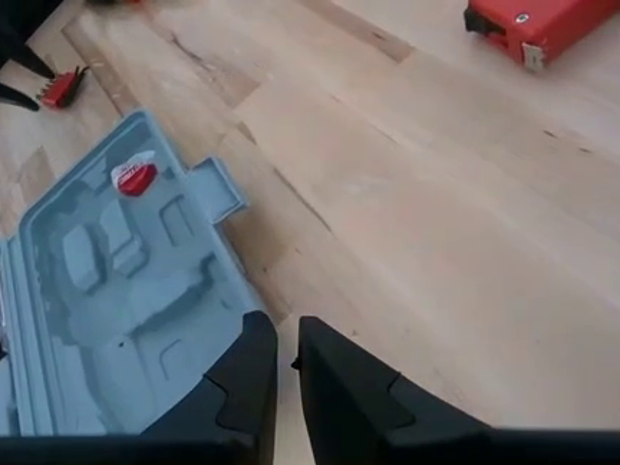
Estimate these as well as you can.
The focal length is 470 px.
sideways move needed to align with the case at 127,296? left by 76 millimetres
How far must the jaws travel forward to reach the level of the case at 127,296? 135 millimetres
